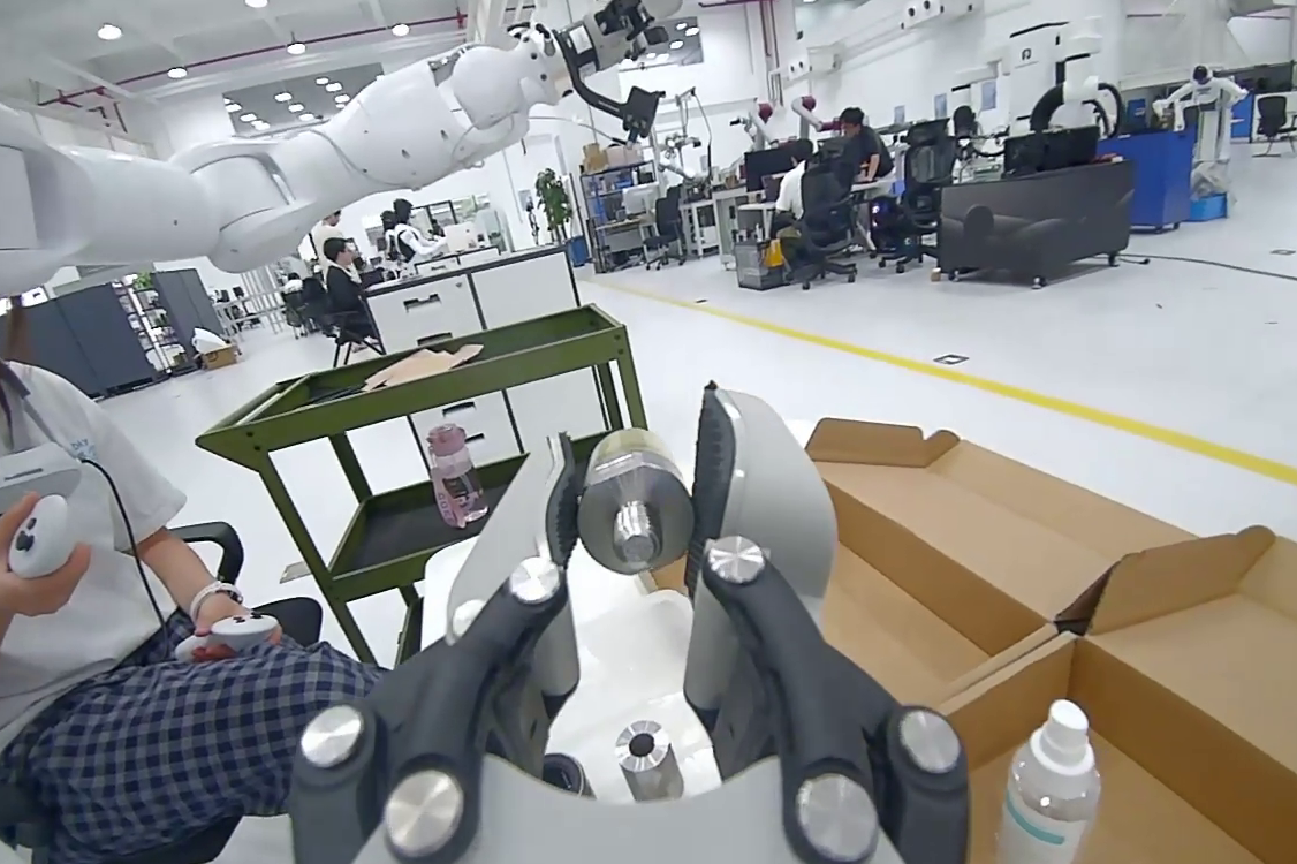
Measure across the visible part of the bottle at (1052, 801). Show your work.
True size ≈ 3.9 cm
Edges: (1005, 791), (1096, 811)
Size in pixels = sqrt((1096 - 1005)^2 + (811 - 791)^2) = 93 px
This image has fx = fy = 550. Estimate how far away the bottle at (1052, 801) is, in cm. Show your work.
Depth = focal length * true size / size in pixels = 550 * 3.9 / 93 = 23.1 cm
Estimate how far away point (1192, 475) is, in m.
1.399
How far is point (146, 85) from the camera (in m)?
5.797
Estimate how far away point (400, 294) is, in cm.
194.8
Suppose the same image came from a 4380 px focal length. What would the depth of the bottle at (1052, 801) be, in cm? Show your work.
Depth = focal length * true size / size in pixels = 4380 * 3.9 / 93 = 183.7 cm
